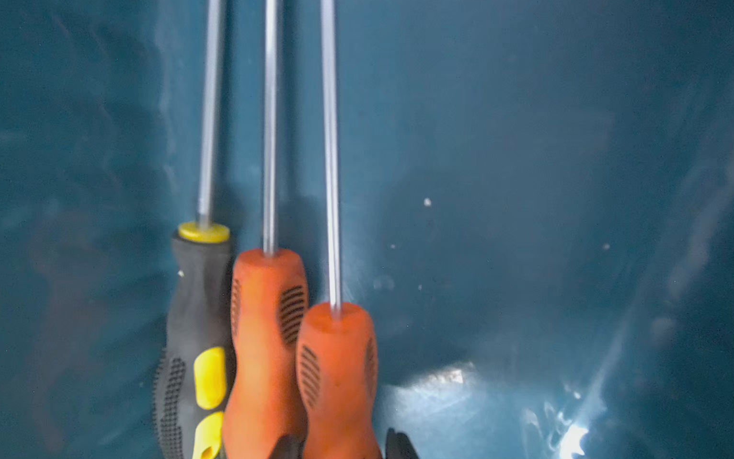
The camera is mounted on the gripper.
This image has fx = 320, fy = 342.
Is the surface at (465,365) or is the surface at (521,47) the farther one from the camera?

the surface at (465,365)

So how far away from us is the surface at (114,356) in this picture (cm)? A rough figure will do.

9 cm

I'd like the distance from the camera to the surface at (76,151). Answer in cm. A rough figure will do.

7 cm

